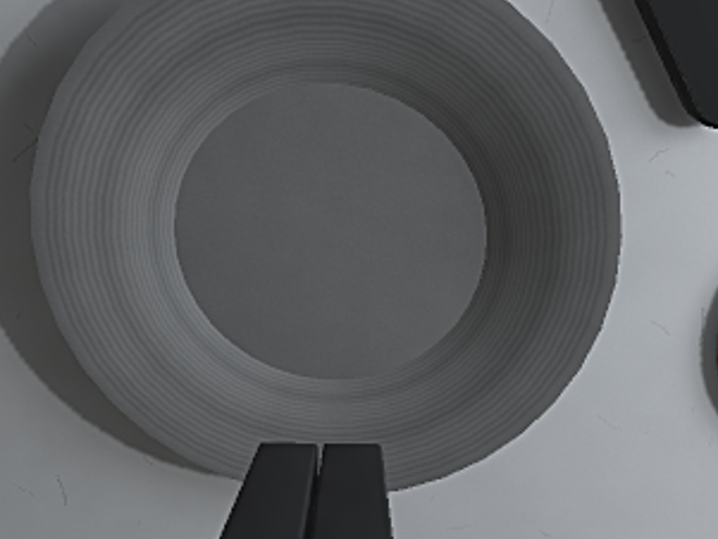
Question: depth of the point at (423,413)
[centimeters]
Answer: Approximately 24.2 centimeters.

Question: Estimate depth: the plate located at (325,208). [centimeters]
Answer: Approximately 22.7 centimeters.

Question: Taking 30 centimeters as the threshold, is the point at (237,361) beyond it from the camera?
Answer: No.

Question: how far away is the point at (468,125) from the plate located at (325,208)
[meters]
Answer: Approximately 0.045 meters.

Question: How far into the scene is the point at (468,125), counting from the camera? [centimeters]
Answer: Approximately 21.3 centimeters.

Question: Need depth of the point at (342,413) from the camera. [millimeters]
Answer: Approximately 246 millimeters.

